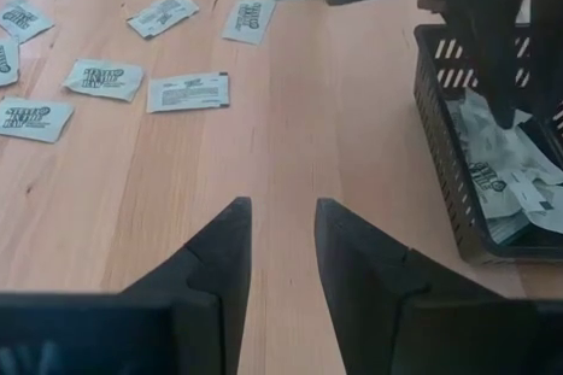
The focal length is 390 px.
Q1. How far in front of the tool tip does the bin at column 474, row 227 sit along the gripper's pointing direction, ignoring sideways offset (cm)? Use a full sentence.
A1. Moving straight along its axis, the tool tip reaches the level of the bin at column 474, row 227 after 6.7 cm.

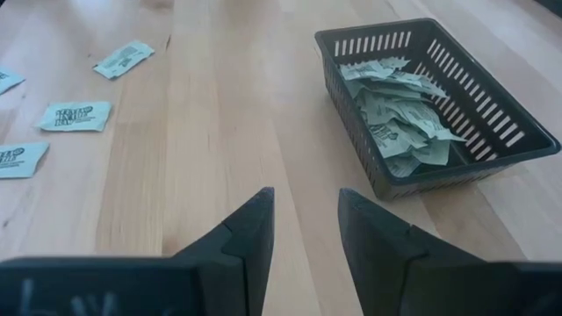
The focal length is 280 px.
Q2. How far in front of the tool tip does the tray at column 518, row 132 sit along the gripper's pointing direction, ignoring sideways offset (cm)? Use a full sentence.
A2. Moving straight along its axis, the tool tip reaches the level of the tray at column 518, row 132 after 8.7 cm.

